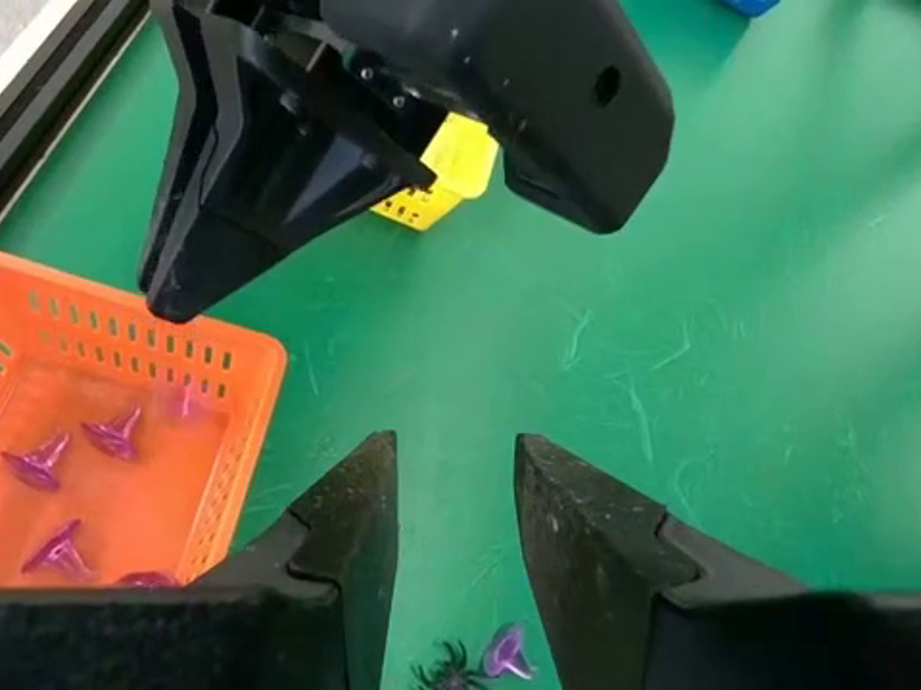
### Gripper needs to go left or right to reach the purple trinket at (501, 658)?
right

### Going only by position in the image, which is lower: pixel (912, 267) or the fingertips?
the fingertips

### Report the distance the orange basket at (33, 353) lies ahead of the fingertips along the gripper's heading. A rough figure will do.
roughly 13cm

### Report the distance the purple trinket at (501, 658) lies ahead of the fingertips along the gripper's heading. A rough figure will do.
roughly 10cm

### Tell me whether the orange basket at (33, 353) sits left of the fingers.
yes

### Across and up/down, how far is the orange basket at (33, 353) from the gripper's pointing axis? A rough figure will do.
left: 16cm and down: 3cm

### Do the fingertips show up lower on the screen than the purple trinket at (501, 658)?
no

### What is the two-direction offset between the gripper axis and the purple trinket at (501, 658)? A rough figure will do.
right: 3cm and down: 15cm

